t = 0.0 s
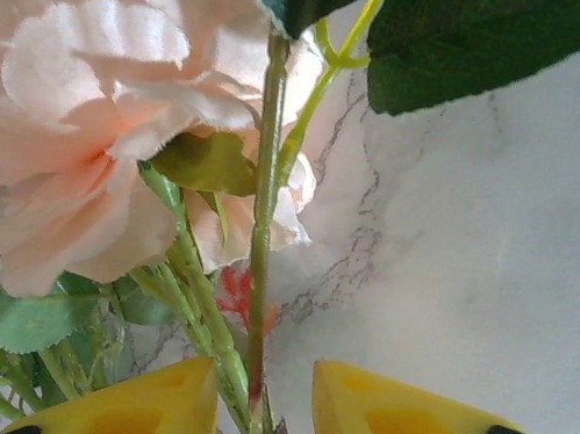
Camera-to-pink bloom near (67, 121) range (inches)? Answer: 2.9
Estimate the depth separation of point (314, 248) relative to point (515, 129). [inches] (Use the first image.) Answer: 1.1
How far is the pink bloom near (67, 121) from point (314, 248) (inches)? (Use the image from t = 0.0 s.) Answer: 2.6
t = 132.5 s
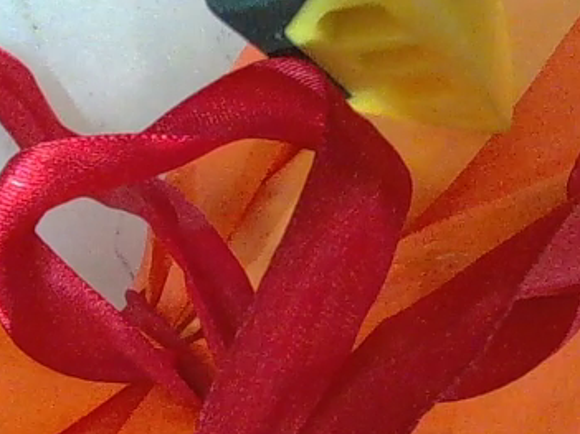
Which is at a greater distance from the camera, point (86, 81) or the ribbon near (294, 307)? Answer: point (86, 81)
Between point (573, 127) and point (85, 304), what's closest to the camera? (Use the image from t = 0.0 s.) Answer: point (573, 127)
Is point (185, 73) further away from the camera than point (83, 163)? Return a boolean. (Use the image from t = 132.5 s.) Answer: true
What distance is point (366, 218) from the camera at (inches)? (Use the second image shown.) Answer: 3.3
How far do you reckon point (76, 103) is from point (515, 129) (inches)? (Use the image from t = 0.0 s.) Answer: 3.2
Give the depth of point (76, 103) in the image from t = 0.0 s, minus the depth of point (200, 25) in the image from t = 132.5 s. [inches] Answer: -5.0
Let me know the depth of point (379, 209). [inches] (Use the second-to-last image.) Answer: 4.2
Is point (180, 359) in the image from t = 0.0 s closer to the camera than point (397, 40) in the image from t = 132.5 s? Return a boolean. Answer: false
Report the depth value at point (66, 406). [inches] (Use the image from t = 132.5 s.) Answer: 4.6
